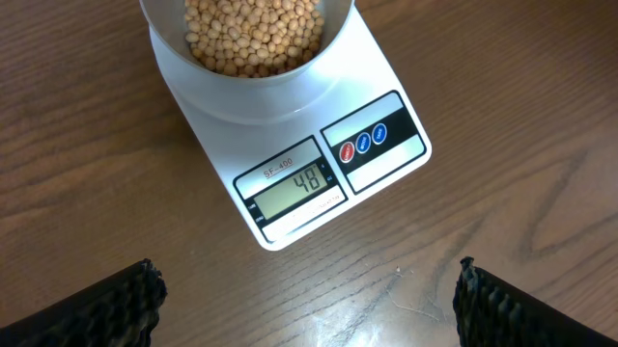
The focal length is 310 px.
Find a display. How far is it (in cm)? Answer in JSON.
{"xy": [305, 182], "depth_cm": 23.0}
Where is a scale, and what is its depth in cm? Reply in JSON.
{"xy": [331, 141], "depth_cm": 23.2}
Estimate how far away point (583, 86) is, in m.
0.276
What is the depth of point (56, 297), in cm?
22.7
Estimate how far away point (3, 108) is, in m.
0.233
